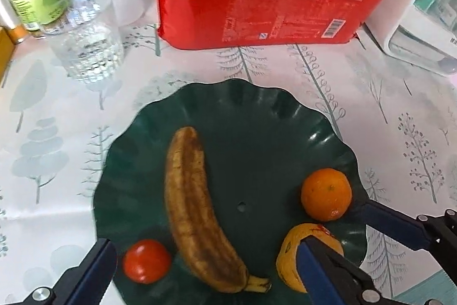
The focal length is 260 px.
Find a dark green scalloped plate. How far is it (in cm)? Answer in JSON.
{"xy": [246, 125], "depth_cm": 24.1}
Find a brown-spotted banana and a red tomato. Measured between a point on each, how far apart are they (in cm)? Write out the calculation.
Brown-spotted banana: at (194, 208), depth ≈ 18.3 cm
Red tomato: at (147, 261), depth ≈ 17.6 cm
Gap in the image plane ≈ 5.2 cm
Depth gap = 18.3 − 17.6 = 0.7 cm
Straight-line distance = √(gap in the image plane² + depth gap²) = √(5.2² + 0.7²) = 5.2 cm
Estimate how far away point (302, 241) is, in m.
0.109
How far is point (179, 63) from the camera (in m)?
0.278
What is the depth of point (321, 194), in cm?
19.4
